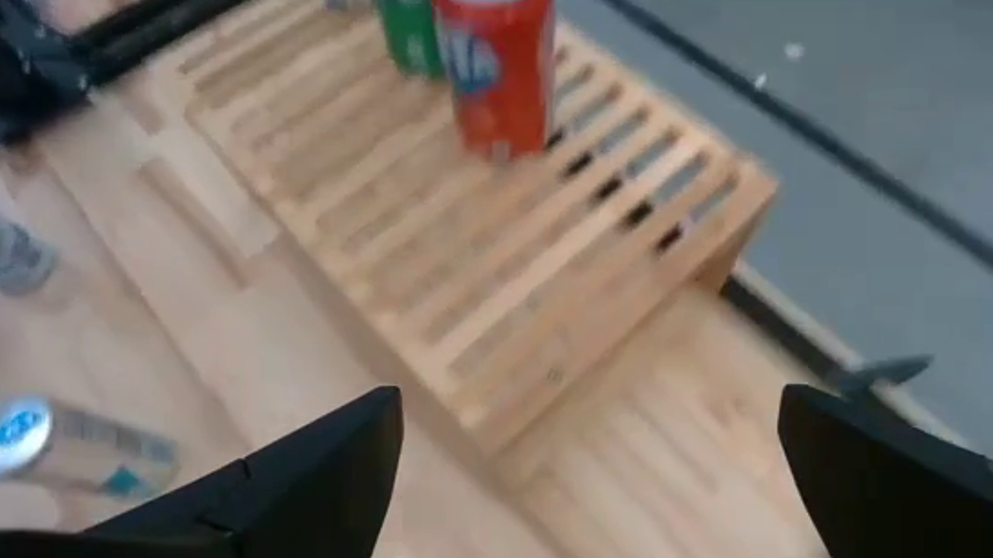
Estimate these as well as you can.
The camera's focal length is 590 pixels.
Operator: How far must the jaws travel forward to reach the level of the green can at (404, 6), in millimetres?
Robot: 312 mm
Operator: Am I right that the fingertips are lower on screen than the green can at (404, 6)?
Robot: yes
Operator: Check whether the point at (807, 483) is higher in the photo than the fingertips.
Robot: no
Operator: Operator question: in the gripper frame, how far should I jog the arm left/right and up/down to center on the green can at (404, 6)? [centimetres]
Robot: 9.7 cm to the left; 10.2 cm up
